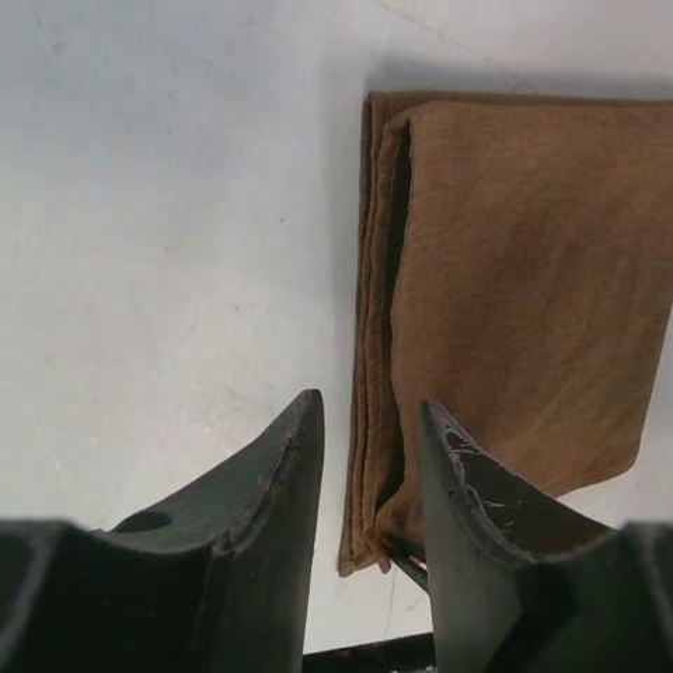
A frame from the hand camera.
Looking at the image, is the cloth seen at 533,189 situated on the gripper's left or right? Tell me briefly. Horizontally, the cloth seen at 533,189 is offset from the gripper to the right.
